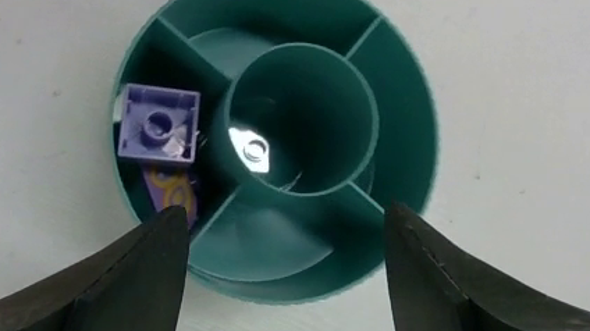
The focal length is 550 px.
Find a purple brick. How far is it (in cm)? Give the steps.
Position in the image: (160, 116)
Opposite edges: (122, 120), (196, 130)
Size in pixels = √((196 − 122)² + (130 − 120)²) = 75 px
Actual size ≈ 3.2 cm
Depth = focal length × actual size / size in pixels = 550 × 3.2 / 75 = 23.5 cm
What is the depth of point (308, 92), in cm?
26.3
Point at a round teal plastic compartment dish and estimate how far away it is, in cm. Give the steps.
Position in the image: (319, 132)
Opposite edges: (193, 171), (420, 69)
Size in pixels = √((420 − 193)² + (171 − 69)²) = 249 px
Actual size ≈ 11.8 cm
Depth = focal length × actual size / size in pixels = 550 × 11.8 / 249 = 26.1 cm
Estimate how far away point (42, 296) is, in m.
0.085
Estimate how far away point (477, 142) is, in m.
0.380
